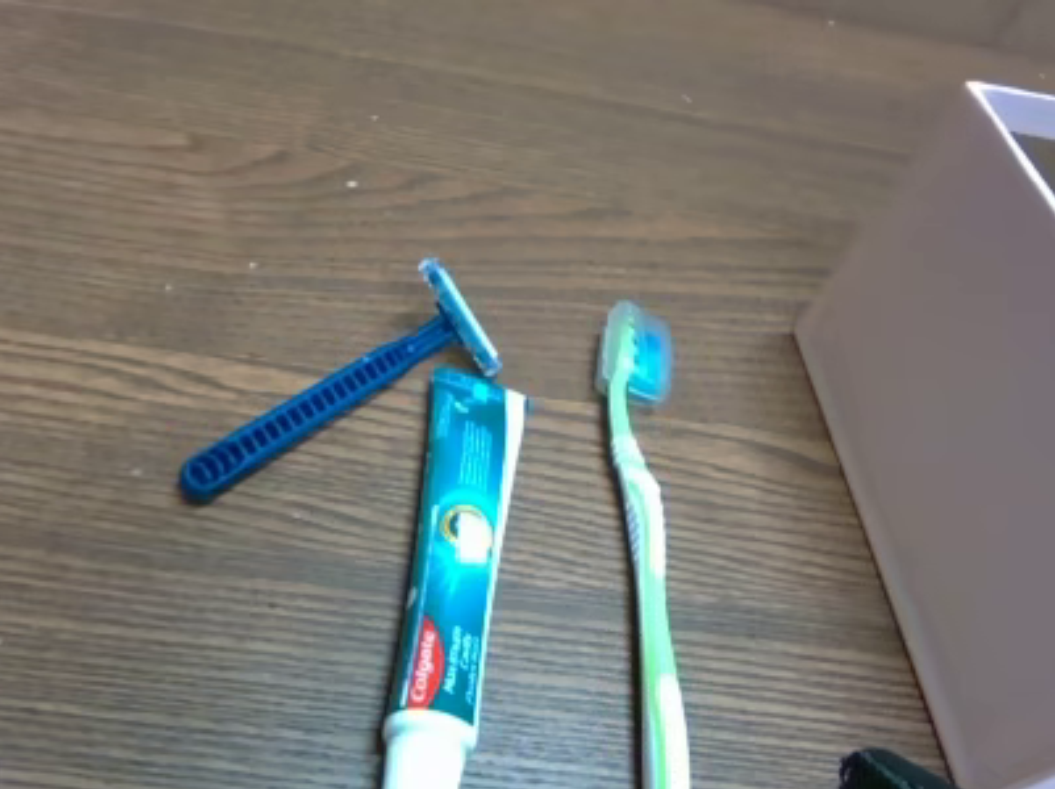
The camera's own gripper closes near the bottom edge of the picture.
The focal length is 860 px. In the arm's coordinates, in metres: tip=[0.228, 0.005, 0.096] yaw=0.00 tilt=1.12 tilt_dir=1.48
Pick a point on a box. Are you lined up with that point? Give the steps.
Box: at (1053, 474)
Where the gripper would land if lowered vertically: below the picture
Error right in the picture ≈ 0.165 m
Error up in the picture ≈ 0.097 m
Picture right, in the arm's axes = (cos(yaw), sin(yaw)) = (cos(0.00), sin(0.00)) = (1.000, 0.000)
Picture up, in the arm's axes = (-sin(yaw), cos(yaw)) = (0.000, 1.000)
Move = error right × picture right + error up × picture up = 0.165 × (1.000, 0.000) + 0.097 × (0.000, 1.000) = (0.165, 0.097) m
Goal = tip + move = (0.228, 0.005) + (0.165, 0.097) = (0.393, 0.102) m
Length of the move = √(0.165² + 0.097²) = 0.191 m
Lined up (within 0.02 m)? 0.191 ≥ 0.02, so no
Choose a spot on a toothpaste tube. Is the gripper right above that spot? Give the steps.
Toothpaste tube: at (474, 406)
Where the gripper would land if lowered vertically: below the picture
Error right in the picture ≈ 0.034 m
Error up in the picture ≈ 0.149 m
Picture right, in the arm's axes = (cos(yaw), sin(yaw)) = (cos(0.00), sin(0.00)) = (1.000, 0.000)
Picture up, in the arm's axes = (-sin(yaw), cos(yaw)) = (0.000, 1.000)
Move = error right × picture right + error up × picture up = 0.034 × (1.000, 0.000) + 0.149 × (0.000, 1.000) = (0.034, 0.149) m
Goal = tip + move = (0.228, 0.005) + (0.034, 0.149) = (0.262, 0.154) m
Length of the move = √(0.034² + 0.149²) = 0.153 m
Lined up (within 0.02 m)? 0.153 ≥ 0.02, so no
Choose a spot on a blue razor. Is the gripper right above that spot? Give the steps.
Blue razor: at (274, 432)
Where the gripper would land if lowered vertically: below the picture
Error right in the picture ≈ -0.026 m
Error up in the picture ≈ 0.134 m
Picture right, in the arm's axes = (cos(yaw), sin(yaw)) = (cos(0.00), sin(0.00)) = (1.000, 0.000)
Picture up, in the arm's axes = (-sin(yaw), cos(yaw)) = (0.000, 1.000)
Move = error right × picture right + error up × picture up = -0.026 × (1.000, 0.000) + 0.134 × (0.000, 1.000) = (-0.026, 0.134) m
Goal = tip + move = (0.228, 0.005) + (-0.026, 0.134) = (0.202, 0.139) m
Length of the move = √((-0.026)² + 0.134²) = 0.136 m
Lined up (within 0.02 m)? 0.136 ≥ 0.02, so no
